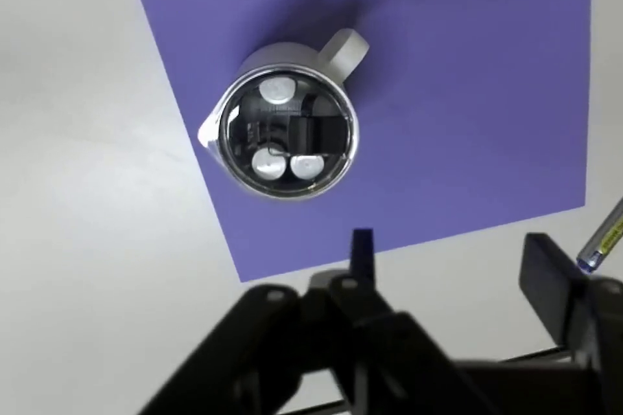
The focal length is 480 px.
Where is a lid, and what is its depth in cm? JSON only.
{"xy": [286, 125], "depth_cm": 29.2}
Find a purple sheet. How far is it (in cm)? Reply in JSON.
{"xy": [468, 83], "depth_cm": 38.6}
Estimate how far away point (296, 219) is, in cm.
41.6
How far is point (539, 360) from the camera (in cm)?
53.3
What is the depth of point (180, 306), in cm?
43.9
